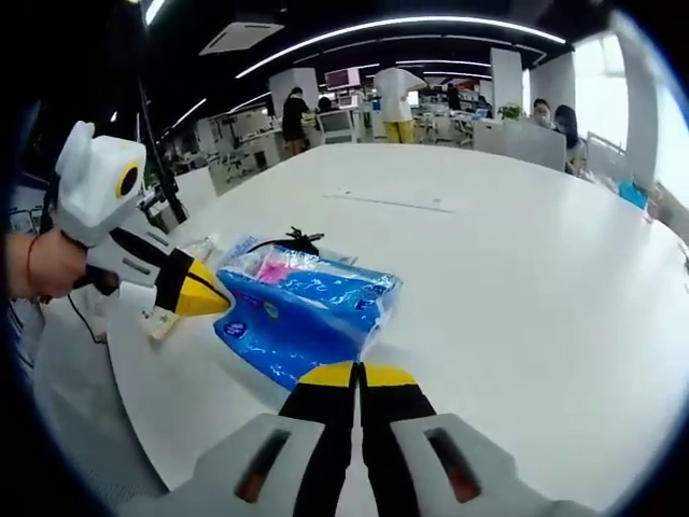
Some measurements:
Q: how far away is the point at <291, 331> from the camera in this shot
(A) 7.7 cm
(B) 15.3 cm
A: B
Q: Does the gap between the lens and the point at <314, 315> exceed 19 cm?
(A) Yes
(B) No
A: B
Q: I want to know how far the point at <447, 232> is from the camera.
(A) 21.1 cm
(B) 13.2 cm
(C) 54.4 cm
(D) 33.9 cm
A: D
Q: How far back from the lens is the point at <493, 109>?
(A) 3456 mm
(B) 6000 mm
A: A
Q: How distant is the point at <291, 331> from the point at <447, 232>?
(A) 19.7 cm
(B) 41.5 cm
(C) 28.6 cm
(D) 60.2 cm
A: C
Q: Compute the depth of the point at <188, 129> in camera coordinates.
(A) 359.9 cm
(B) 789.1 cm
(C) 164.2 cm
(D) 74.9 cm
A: A
